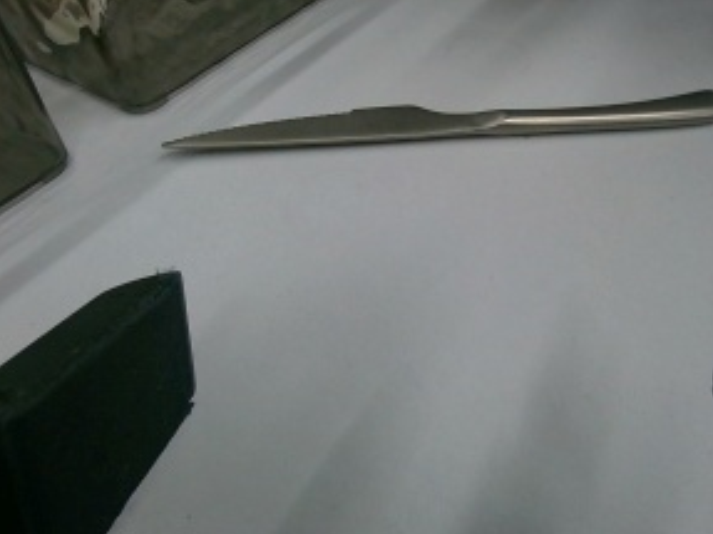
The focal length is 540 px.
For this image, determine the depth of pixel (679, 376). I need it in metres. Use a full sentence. Pixel (679, 376) has a depth from the camera of 0.151 m.
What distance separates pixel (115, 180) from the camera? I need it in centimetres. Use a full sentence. From the lens, pixel (115, 180) is about 19.8 cm away.
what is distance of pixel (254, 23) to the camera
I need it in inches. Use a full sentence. Looking through the camera, pixel (254, 23) is about 9.8 in away.
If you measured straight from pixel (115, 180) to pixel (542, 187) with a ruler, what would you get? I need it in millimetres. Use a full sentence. The real-world distance between pixel (115, 180) and pixel (542, 187) is approximately 155 mm.
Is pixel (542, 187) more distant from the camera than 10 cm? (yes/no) yes
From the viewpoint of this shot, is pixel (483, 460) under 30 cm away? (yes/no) yes
